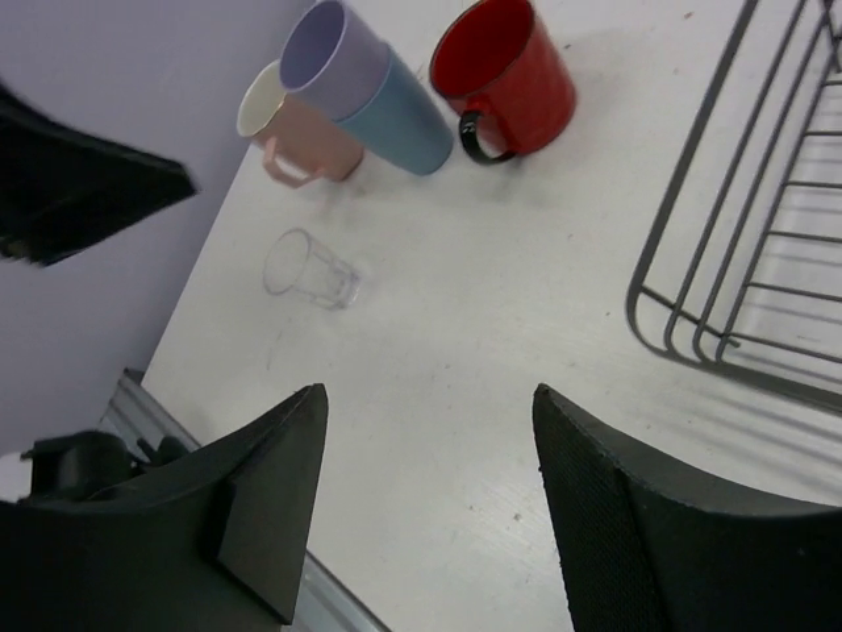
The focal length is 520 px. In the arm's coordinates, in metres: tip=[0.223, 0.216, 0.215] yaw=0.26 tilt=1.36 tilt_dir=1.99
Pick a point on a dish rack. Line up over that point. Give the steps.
Dish rack: at (734, 296)
Where the gripper would land: (643, 472)
Offset right in the image ≈ 0.069 m
Offset up in the image ≈ 0.090 m
Image right, in the arm's axes = (cos(yaw), sin(yaw)) = (cos(0.26), sin(0.26)) = (0.966, 0.257)
Image up, in the arm's axes = (-sin(yaw), cos(yaw)) = (-0.257, 0.966)
Move = offset right * image right + offset up * image up = 0.069 * (0.966, 0.257) + 0.090 * (-0.257, 0.966) = (0.044, 0.105) m
Target = tip + move = (0.223, 0.216) + (0.044, 0.105) = (0.267, 0.321) m
Distance to move = sqrt(0.044^2 + 0.105^2) = 0.114 m
Lined up to begin with (within 0.02 m)? 0.114 >= 0.02, so no
